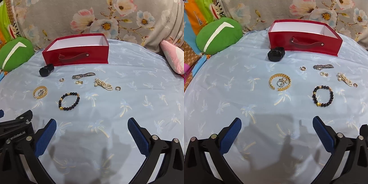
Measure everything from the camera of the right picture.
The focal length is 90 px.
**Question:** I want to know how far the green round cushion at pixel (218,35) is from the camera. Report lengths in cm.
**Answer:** That's 39.6 cm.

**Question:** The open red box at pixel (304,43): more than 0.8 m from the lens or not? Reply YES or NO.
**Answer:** NO

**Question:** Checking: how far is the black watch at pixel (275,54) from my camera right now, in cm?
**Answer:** Depth: 28.3 cm.

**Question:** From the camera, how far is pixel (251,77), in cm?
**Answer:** Approximately 26.7 cm.

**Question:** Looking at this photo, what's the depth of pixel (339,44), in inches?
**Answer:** Somewhere near 10.3 in.

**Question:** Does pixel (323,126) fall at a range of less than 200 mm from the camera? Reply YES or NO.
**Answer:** YES

